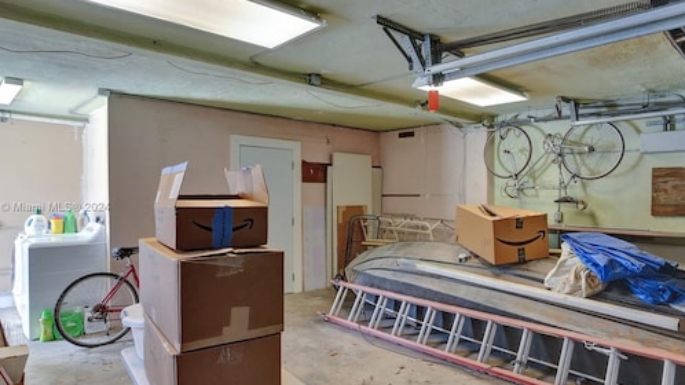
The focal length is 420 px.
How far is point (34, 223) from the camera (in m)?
4.383
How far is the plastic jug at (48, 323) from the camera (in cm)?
375.6
